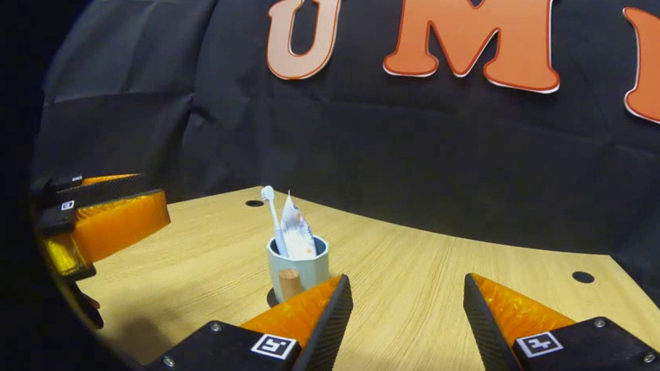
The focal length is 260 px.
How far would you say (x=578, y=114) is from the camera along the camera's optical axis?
288mm

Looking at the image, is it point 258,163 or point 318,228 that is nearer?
point 318,228

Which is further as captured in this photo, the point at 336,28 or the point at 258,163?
the point at 258,163

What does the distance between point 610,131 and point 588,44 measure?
0.672ft

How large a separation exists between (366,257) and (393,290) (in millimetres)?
122

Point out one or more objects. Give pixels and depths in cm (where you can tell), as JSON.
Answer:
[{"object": "wood-grain desktop", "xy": [418, 364], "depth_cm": 22.0}, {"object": "toothbrush", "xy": [269, 197]}, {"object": "handle", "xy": [287, 282], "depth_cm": 26.0}, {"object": "booth wall", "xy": [450, 164], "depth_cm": 48.5}]

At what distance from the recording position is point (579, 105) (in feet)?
0.916

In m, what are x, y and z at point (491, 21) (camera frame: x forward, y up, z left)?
(0.311, 0.350, -0.271)

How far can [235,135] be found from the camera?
31.68 inches

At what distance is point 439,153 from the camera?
0.489m

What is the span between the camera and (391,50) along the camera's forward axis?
0.449m

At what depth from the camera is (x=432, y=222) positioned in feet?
1.874

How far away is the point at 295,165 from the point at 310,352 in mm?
679

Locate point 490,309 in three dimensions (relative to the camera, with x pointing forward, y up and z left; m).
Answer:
(0.086, -0.065, -0.066)

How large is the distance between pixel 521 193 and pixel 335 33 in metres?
0.585

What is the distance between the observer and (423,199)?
55.7 centimetres

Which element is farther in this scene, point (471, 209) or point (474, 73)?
point (471, 209)

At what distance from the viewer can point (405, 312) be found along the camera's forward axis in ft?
1.091
